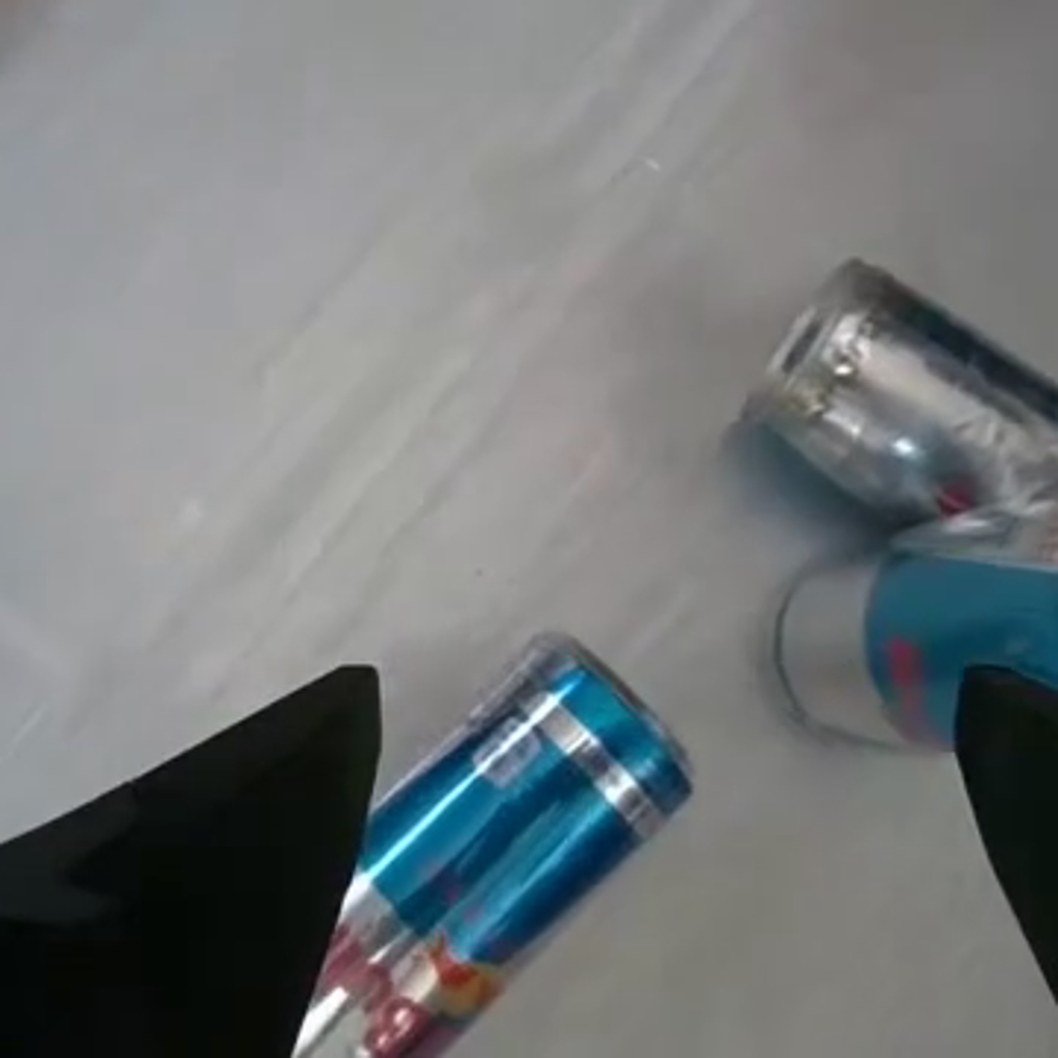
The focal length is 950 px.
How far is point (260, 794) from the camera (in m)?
0.077
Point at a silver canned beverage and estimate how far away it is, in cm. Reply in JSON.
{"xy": [933, 424], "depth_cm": 22.3}
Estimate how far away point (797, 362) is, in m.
0.234
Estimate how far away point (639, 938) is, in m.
0.241
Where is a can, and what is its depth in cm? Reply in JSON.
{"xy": [548, 789], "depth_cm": 19.4}
